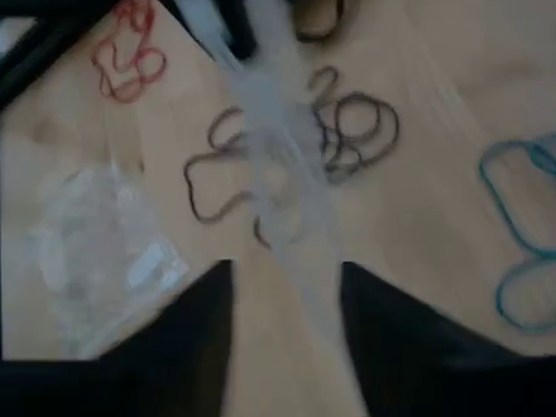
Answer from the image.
**Which lies at the greater depth: pixel (369, 101) or pixel (425, 268)?**
pixel (369, 101)

**Which lies at the greater depth: pixel (495, 238) or pixel (407, 0)?**
pixel (407, 0)

**Which lies at the greater depth: pixel (47, 330) or pixel (296, 314)?**
pixel (47, 330)

**From this vantage point, how far off is pixel (61, 28)? In cm, please. Number only.**
50.7

